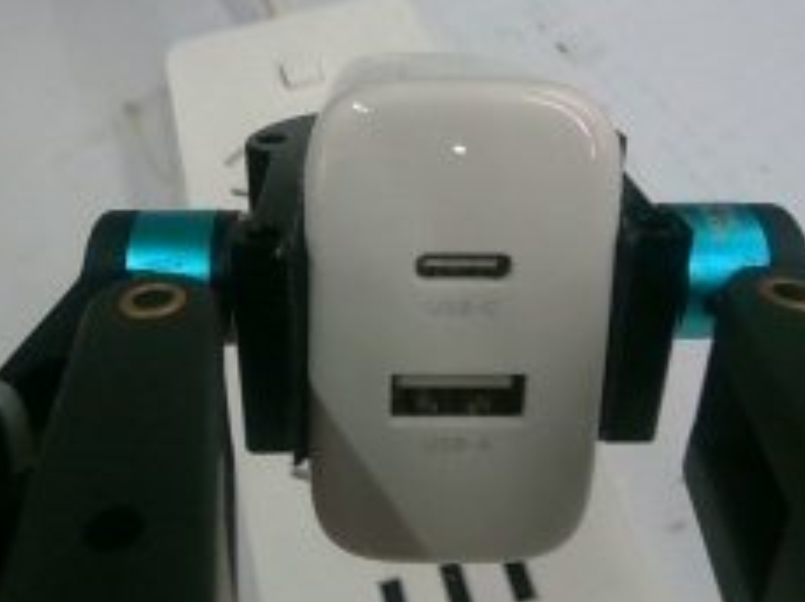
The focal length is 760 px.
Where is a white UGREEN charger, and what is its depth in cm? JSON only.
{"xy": [463, 159], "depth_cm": 8.1}
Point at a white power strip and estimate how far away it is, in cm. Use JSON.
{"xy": [250, 71], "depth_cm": 25.1}
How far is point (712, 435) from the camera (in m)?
0.076
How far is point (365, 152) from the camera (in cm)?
8.0
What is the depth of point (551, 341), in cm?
8.4
